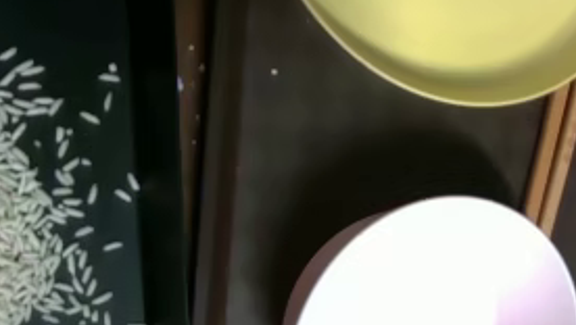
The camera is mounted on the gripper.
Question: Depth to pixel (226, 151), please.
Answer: I'd estimate 25.4 cm.

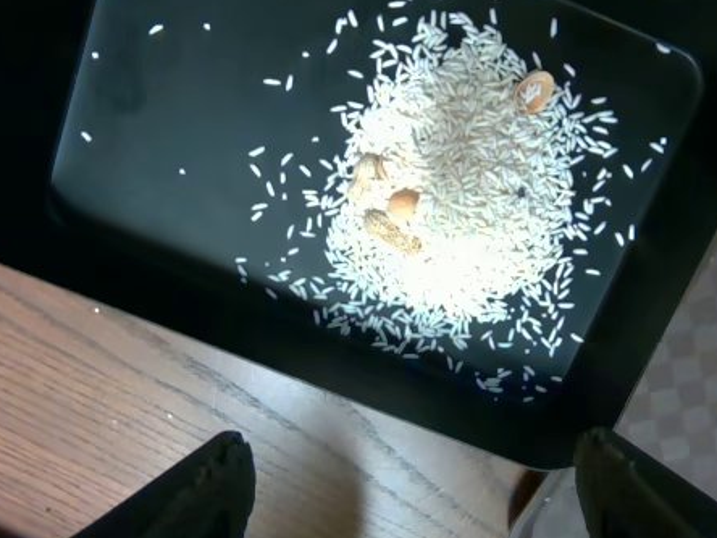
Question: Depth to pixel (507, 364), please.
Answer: I'd estimate 23.3 cm.

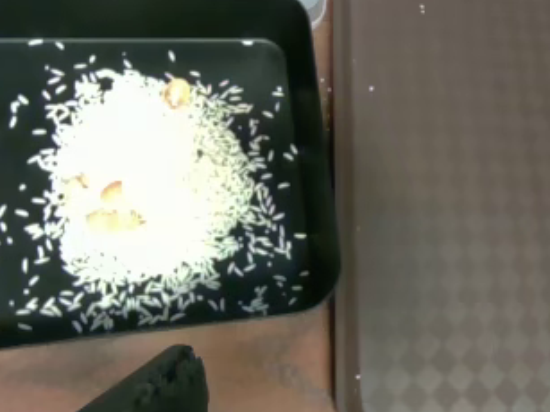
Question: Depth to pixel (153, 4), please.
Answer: I'd estimate 33.7 cm.

